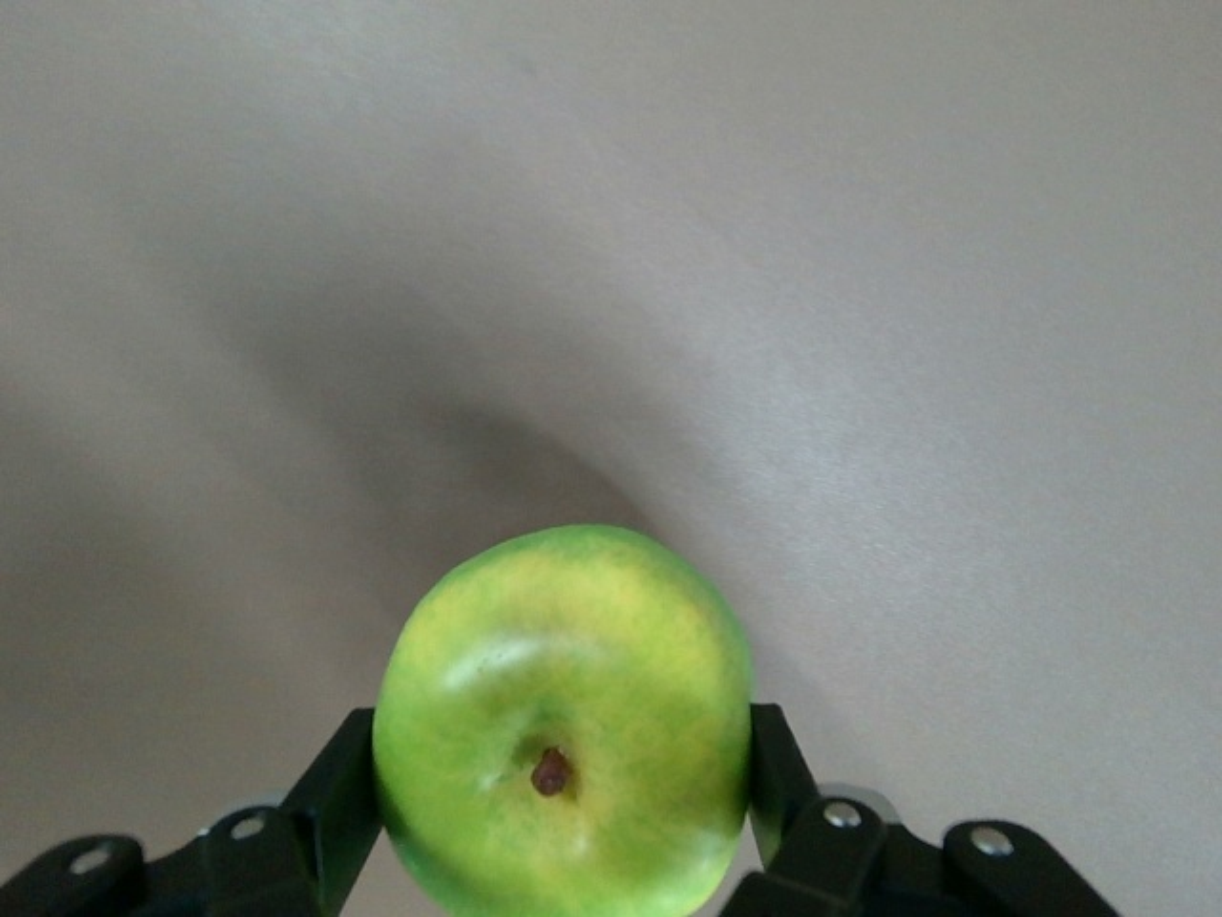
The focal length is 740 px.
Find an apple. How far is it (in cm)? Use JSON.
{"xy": [562, 715], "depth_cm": 12.9}
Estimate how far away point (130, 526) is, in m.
0.24
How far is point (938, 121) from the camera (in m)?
0.21
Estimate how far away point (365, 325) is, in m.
0.23
